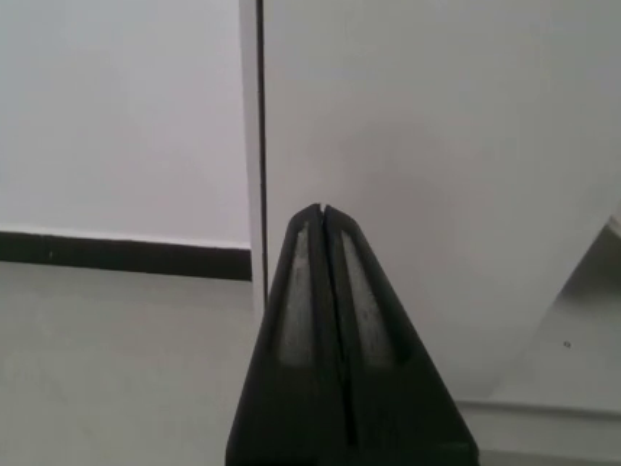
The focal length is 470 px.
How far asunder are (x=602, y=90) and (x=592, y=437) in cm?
48.5

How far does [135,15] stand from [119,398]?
17.72 inches

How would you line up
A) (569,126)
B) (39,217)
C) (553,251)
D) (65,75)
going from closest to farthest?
(569,126), (553,251), (65,75), (39,217)

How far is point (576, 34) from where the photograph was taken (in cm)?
23.0

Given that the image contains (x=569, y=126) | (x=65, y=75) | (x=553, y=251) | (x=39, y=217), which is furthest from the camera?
(x=39, y=217)

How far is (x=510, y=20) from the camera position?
0.23 metres

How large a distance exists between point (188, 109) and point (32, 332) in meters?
0.39

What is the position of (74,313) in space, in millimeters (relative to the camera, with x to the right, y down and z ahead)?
(-343, 117, 661)

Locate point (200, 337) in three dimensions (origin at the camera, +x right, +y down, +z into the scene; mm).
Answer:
(-154, 146, 645)

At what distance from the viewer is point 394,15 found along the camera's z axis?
8.87 inches

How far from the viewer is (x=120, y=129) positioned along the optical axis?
55.7cm

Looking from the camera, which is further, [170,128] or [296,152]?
[170,128]

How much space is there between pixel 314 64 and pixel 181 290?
0.52m

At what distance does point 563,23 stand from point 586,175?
0.318 feet

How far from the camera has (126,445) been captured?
1.780 feet

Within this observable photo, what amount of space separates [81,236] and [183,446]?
33.7cm

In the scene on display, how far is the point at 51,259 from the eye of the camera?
69.7 cm

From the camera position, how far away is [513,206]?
0.30 metres

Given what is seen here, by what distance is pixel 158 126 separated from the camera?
551 mm

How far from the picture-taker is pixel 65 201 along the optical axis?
0.64 metres

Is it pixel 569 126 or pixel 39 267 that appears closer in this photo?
pixel 569 126

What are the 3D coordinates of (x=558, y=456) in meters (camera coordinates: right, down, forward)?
(0.289, 0.263, 0.562)
